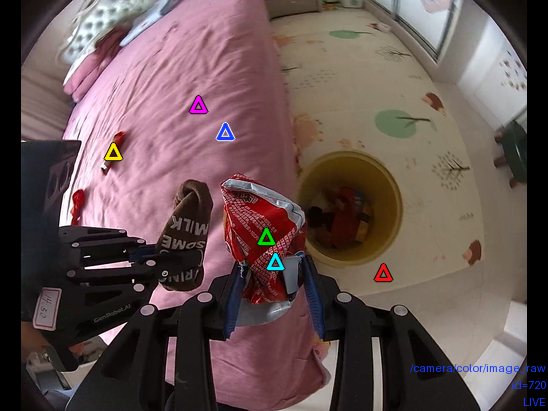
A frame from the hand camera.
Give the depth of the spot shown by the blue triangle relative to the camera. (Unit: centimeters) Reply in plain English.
Measured from the camera, the spot shown by the blue triangle is 26.1 centimeters away.
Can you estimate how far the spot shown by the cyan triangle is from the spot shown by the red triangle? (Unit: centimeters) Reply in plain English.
distance from the spot shown by the red triangle to the spot shown by the cyan triangle is roughly 69.8 centimeters
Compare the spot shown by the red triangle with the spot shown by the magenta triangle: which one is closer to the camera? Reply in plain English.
Out of the spot shown by the red triangle and the spot shown by the magenta triangle, closest to the camera is the spot shown by the magenta triangle.
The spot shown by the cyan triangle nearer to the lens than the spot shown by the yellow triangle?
yes
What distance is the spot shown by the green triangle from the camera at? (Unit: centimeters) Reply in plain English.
The camera sees the spot shown by the green triangle at a depth of 10.7 centimeters.
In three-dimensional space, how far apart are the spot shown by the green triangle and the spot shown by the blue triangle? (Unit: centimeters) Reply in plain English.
Straight-line distance, the spot shown by the green triangle to the spot shown by the blue triangle: 21.3 centimeters.
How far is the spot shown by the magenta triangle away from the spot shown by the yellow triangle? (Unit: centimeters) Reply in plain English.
The real-world distance between the spot shown by the magenta triangle and the spot shown by the yellow triangle is approximately 24.7 centimeters.
